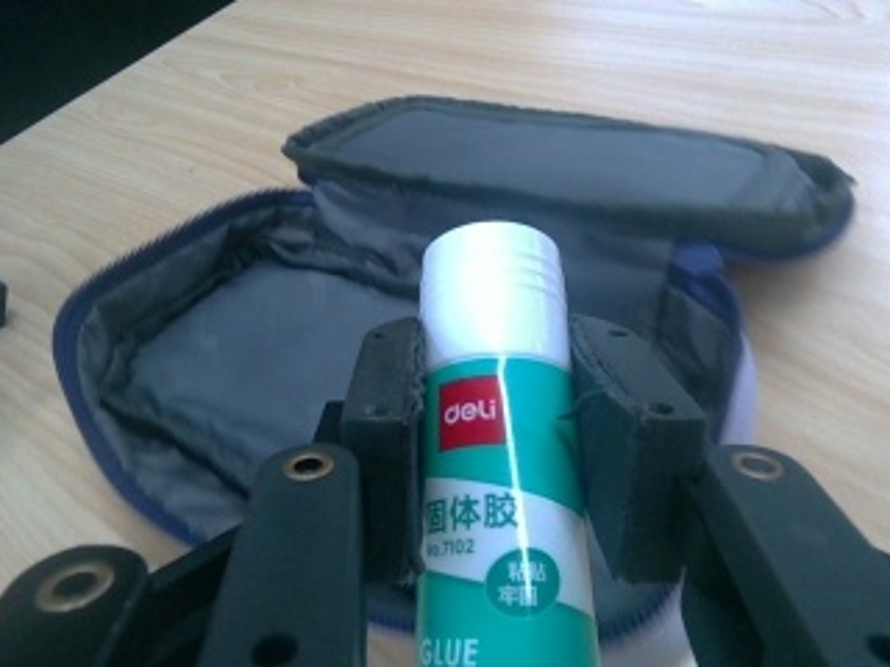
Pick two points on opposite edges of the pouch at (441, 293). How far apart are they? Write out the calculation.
Actual size ≈ 25.1 cm
Opposite edges: (56, 365), (849, 217)
Size in pixels = √((849 − 56)² + (365 − 217)²) = 807 px
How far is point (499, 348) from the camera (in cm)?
9.2
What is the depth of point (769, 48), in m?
0.314
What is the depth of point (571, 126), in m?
0.269
